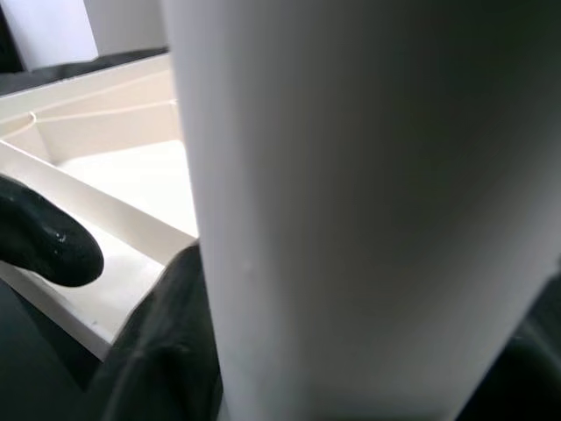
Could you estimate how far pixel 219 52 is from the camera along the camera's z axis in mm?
49

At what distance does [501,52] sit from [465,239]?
0.024 meters

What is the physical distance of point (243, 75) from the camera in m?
0.048

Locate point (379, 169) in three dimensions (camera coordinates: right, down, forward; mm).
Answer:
(13, -4, 45)

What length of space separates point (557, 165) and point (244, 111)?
4.4 centimetres

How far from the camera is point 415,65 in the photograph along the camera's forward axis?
0.040 m

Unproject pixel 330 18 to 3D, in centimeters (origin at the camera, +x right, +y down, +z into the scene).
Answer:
(0.6, -2.1, 4.0)

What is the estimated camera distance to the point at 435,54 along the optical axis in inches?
1.57

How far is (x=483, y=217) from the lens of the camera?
1.92 inches

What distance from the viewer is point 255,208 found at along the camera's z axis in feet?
0.175

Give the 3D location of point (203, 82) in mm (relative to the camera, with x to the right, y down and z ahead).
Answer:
(-11, -18, 53)

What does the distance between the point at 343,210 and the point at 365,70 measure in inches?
0.70

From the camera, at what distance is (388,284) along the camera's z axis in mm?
53

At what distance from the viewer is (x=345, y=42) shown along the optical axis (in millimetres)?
41

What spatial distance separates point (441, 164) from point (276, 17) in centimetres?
2.7

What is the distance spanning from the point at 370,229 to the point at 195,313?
0.112ft

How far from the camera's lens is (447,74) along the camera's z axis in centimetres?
4.1
